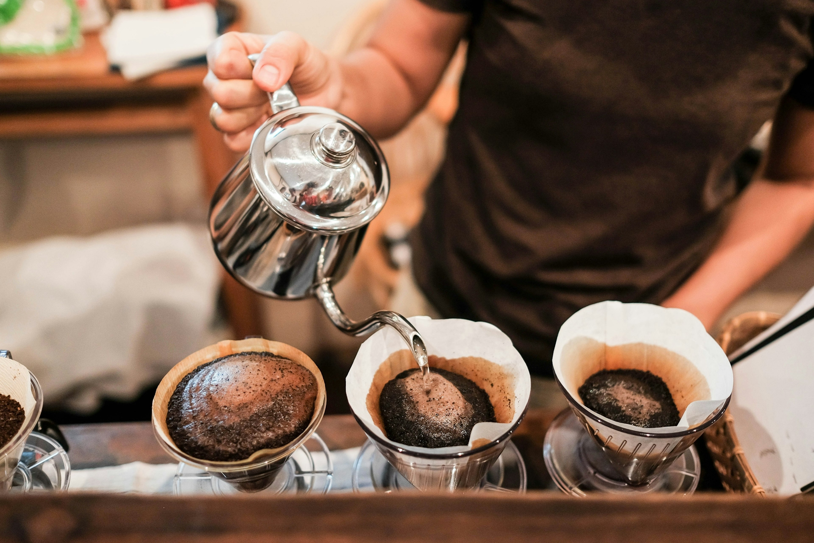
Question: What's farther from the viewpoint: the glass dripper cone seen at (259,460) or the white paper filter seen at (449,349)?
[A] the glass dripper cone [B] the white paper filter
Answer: [B] the white paper filter

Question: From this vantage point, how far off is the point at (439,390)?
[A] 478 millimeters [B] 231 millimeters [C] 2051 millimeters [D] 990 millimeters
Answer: [A] 478 millimeters

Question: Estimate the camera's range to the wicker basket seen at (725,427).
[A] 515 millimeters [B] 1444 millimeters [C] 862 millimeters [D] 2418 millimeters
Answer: [A] 515 millimeters

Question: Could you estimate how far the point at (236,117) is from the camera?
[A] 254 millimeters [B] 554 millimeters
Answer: [B] 554 millimeters

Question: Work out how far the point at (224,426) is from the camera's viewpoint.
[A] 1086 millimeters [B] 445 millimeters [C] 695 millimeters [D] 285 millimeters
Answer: [B] 445 millimeters

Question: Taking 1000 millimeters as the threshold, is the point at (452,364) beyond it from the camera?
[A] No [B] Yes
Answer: [A] No

